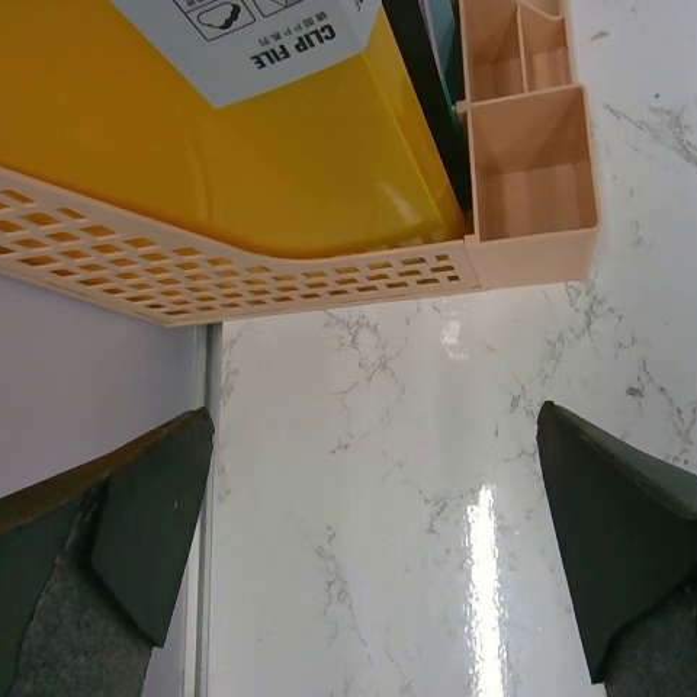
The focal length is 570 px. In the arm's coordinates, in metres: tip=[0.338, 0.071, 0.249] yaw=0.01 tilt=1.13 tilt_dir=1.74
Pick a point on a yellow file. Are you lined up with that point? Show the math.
Yellow file: pixel (124, 131)
Where the gripper would land if it went straight down: (487, 455)
Gap right in the image ≈ -0.092 m
Gap up in the image ≈ 0.105 m
Image right, in the arm's axes = (cos(yaw), sin(yaw)) = (cos(0.01), sin(0.01)) = (1.000, 0.010)
Image up, in the arm's axes = (-sin(yaw), cos(yaw)) = (-0.010, 1.000)
Move = gap right * image right + gap up * image up = -0.092 * (1.000, 0.010) + 0.105 * (-0.010, 1.000) = (-0.093, 0.104) m
Goal = tip + move = (0.338, 0.071) + (-0.093, 0.104) = (0.245, 0.175) m
Distance to move = sqrt((-0.093)^2 + 0.104^2) = 0.140 m
Lined up (within 0.02 m)? 0.140 >= 0.02, so no
